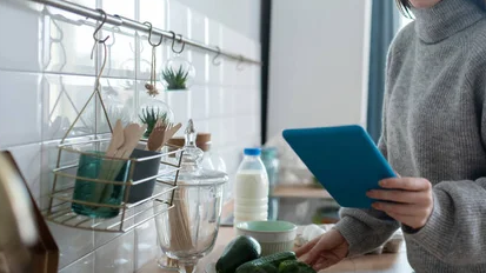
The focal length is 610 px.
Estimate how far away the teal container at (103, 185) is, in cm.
83.0
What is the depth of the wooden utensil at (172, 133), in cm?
97.7
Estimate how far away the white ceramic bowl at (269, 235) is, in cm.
120.6
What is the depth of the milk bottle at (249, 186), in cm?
158.4
